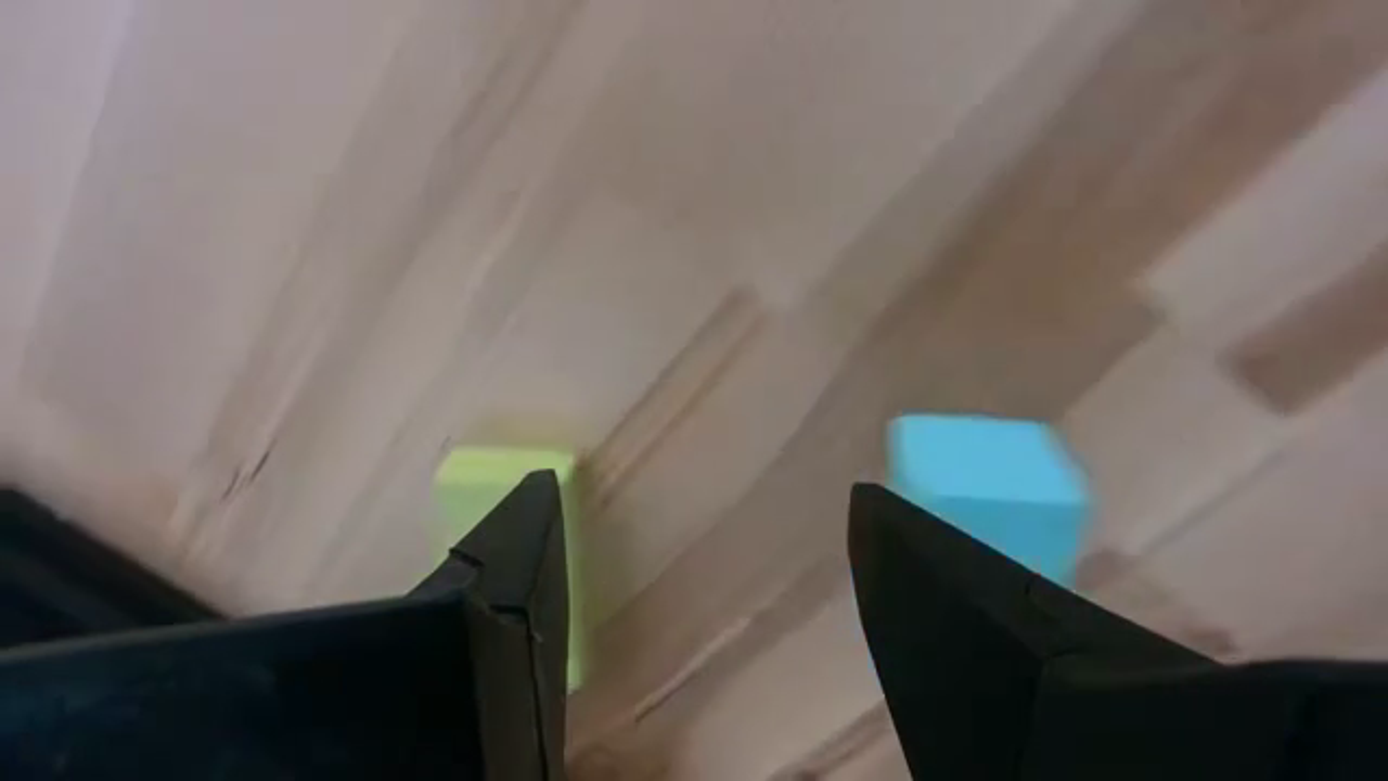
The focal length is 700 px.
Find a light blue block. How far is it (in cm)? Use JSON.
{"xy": [985, 469], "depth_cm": 12.6}
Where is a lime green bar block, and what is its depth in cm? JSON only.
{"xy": [480, 476], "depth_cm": 14.6}
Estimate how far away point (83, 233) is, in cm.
14.3
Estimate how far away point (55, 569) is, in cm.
17.5
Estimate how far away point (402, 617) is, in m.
0.039
